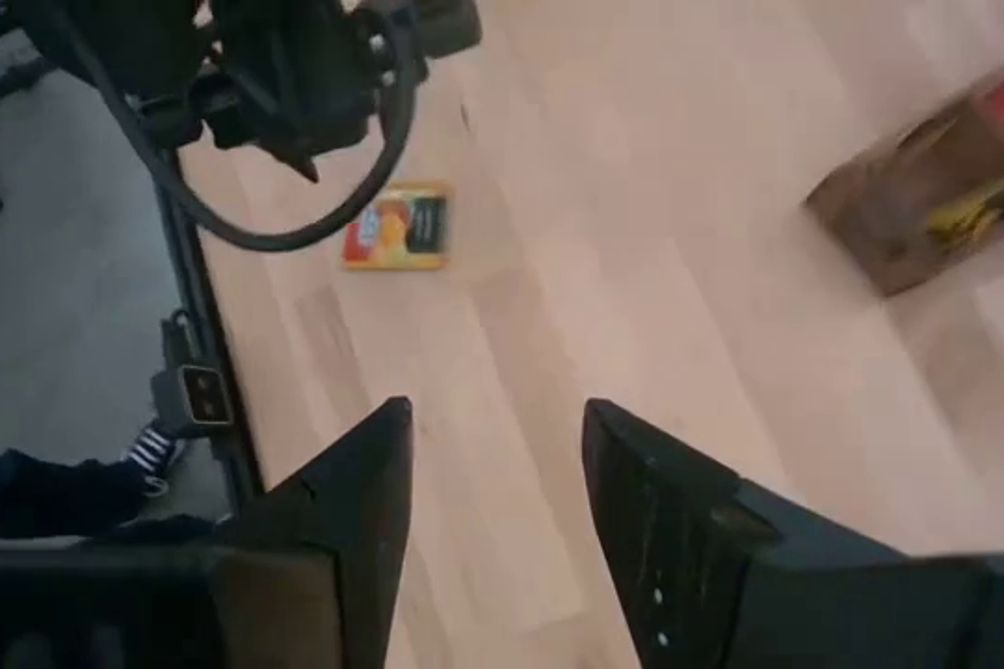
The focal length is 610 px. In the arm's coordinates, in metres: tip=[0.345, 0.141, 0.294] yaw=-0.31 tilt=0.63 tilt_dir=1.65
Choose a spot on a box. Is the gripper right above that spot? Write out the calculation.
Box: at (937, 171)
Going straight down, the gripper lands at: (589, 455)
Gap right in the picture: about 0.219 m
Gap up in the picture: about 0.172 m
Picture right, in the arm's axes = (cos(yaw), sin(yaw)) = (cos(-0.31), sin(-0.31)) = (0.952, -0.305)
Picture up, in the arm's axes = (-sin(yaw), cos(yaw)) = (0.305, 0.952)
Move = gap right * picture right + gap up * picture up = 0.219 * (0.952, -0.305) + 0.172 * (0.305, 0.952) = (0.261, 0.097) m
Target = tip + move = (0.345, 0.141) + (0.261, 0.097) = (0.606, 0.238) m
Distance to move = sqrt(0.261^2 + 0.097^2) = 0.278 m
Lined up (within 0.02 m)? 0.278 >= 0.02, so no
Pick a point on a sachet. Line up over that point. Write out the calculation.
Sachet: at (396, 229)
Going straight down, the gripper lands at: (589, 455)
Gap right in the picture: about -0.131 m
Gap up in the picture: about 0.164 m
Picture right, in the arm's axes = (cos(yaw), sin(yaw)) = (cos(-0.31), sin(-0.31)) = (0.952, -0.305)
Picture up, in the arm's axes = (-sin(yaw), cos(yaw)) = (0.305, 0.952)
Move = gap right * picture right + gap up * picture up = -0.131 * (0.952, -0.305) + 0.164 * (0.305, 0.952) = (-0.075, 0.196) m
Target = tip + move = (0.345, 0.141) + (-0.075, 0.196) = (0.270, 0.337) m
Distance to move = sqrt((-0.075)^2 + 0.196^2) = 0.210 m
Lined up already (within 0.02 m)? 0.210 >= 0.02, so no
